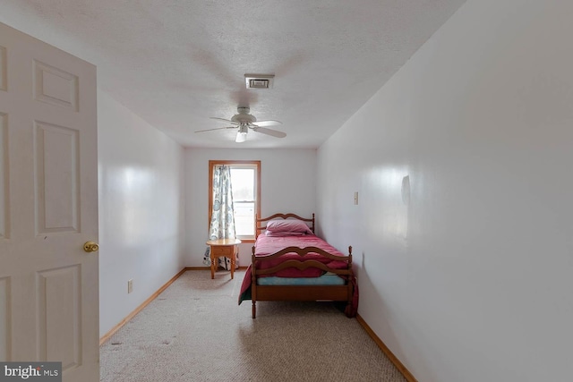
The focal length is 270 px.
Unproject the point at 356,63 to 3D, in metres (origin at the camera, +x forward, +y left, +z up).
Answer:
(1.86, -0.49, 0.90)

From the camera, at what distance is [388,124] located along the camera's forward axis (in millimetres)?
2168

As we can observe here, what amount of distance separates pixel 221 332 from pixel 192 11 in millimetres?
2551

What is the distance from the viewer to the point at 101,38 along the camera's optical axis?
159 centimetres

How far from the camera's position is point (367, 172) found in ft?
8.47

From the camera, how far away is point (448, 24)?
4.69 ft

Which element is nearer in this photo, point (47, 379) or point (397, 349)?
point (47, 379)

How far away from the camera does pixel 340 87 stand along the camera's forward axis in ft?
7.43

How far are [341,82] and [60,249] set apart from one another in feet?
7.20

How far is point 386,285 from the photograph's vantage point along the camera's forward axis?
2.16m

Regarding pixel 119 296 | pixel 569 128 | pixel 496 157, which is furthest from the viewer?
pixel 119 296

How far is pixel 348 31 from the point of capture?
4.94ft

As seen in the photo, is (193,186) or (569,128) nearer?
(569,128)

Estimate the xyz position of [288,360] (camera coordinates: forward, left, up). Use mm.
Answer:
(2068, -17, -1325)

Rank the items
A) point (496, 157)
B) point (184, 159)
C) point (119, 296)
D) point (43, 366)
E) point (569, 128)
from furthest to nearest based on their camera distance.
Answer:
1. point (184, 159)
2. point (119, 296)
3. point (43, 366)
4. point (496, 157)
5. point (569, 128)

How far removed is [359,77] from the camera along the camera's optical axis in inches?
82.1

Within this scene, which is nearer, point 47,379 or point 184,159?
point 47,379

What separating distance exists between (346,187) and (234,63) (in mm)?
1949

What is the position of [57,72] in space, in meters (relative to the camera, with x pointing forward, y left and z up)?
(1.45, 1.25, 0.65)

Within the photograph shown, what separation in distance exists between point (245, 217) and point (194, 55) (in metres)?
3.65

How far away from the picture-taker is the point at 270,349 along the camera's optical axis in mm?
2236

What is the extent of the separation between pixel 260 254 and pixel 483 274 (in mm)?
2159

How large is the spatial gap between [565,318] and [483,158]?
0.65 metres
